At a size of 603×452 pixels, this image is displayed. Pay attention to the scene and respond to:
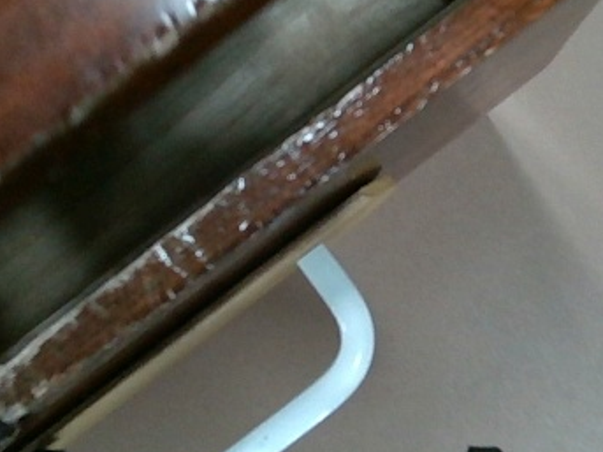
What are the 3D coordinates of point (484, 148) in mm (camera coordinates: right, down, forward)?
(81, -34, 301)

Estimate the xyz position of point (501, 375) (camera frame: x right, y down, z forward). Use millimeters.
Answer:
(85, 63, 288)

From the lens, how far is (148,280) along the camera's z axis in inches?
4.45

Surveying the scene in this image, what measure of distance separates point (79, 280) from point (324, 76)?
3.21 inches

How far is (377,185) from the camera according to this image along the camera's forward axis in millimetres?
155

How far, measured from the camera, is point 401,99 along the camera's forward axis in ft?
0.356

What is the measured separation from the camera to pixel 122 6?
0.326 feet

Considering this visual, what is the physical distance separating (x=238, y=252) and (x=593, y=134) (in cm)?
23.1

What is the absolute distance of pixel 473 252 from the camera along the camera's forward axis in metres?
0.296

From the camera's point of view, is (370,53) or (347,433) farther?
(347,433)

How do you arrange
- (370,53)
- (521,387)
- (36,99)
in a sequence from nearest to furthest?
(36,99) → (370,53) → (521,387)

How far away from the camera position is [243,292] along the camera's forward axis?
5.85 inches

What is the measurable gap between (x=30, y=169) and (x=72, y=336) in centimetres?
3.0

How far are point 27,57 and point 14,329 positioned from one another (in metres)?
0.098

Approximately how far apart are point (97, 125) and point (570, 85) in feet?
0.824

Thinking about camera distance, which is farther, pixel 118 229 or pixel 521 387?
pixel 521 387

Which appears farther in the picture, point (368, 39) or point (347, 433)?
point (347, 433)

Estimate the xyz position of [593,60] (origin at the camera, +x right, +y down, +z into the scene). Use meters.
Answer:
(0.129, -0.073, 0.300)

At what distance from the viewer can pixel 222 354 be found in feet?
0.997

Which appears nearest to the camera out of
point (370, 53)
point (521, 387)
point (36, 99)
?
point (36, 99)

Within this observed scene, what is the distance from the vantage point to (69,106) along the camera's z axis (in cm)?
9.9

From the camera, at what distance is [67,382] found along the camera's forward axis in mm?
118

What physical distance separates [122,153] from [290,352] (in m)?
0.149
